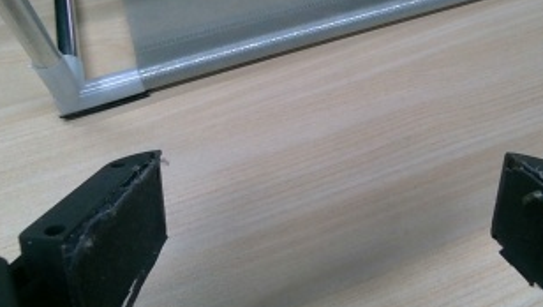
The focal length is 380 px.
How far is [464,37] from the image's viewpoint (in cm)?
18.7

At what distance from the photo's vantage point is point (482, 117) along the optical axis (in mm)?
160

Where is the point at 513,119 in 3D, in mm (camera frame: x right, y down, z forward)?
(105, -15, 159)

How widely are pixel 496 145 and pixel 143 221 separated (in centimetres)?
13.9

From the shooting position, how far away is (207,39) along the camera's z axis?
0.605ft

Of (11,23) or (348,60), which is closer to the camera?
(11,23)

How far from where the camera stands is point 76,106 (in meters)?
0.166

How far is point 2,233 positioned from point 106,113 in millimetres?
59

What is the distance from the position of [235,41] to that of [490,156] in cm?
12.2

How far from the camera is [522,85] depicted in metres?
0.169

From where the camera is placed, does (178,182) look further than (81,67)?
No

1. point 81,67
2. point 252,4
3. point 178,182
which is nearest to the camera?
point 178,182

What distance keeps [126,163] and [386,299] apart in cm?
9.0

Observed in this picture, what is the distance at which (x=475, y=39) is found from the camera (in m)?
0.186

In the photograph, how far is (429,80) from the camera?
173 mm

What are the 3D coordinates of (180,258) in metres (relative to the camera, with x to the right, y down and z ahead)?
(-0.031, 0.036, 0.134)

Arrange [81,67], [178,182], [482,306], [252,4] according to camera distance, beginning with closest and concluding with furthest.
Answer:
[482,306], [178,182], [81,67], [252,4]

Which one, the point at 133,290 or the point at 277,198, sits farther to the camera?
the point at 277,198

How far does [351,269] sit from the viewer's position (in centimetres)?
12.9

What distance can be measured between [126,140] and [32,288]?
0.344ft

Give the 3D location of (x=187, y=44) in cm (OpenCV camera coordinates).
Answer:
(-3.9, -5.1, 18.2)

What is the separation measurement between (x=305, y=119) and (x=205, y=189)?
0.052 metres

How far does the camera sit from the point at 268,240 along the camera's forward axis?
13.6cm
